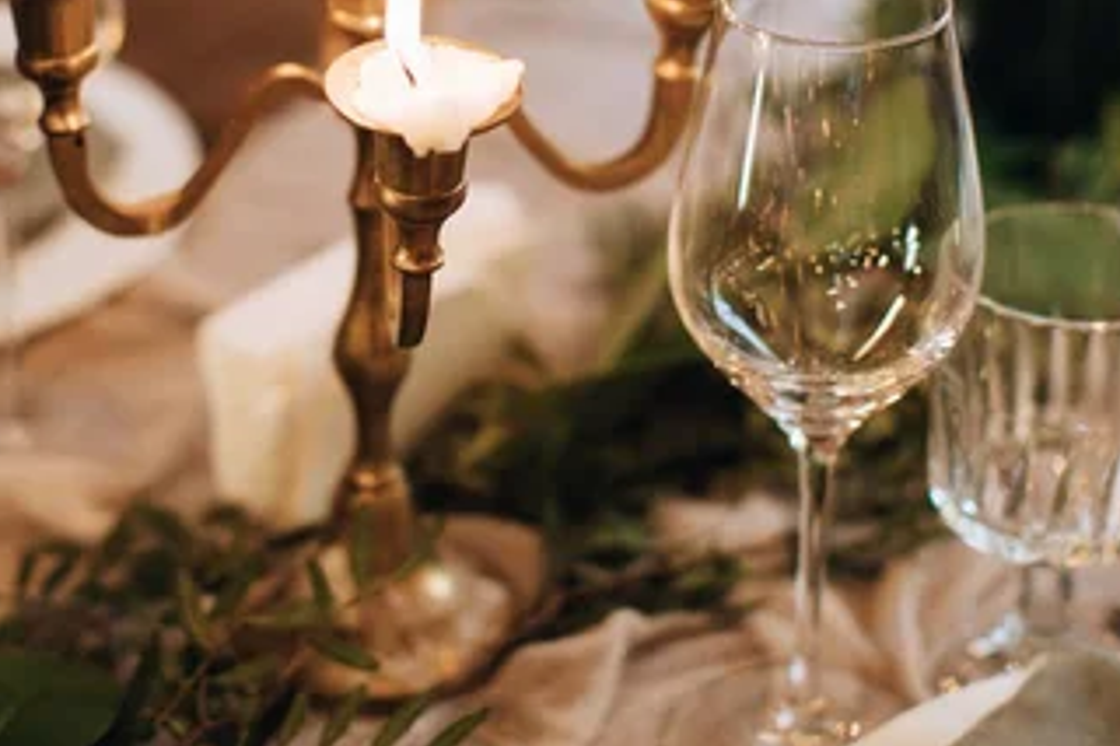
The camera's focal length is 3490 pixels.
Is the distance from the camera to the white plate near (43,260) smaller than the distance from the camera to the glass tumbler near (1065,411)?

no

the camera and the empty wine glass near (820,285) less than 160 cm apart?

yes

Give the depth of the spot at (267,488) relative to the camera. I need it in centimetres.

107.3

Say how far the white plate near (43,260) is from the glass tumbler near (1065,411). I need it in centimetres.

38.9

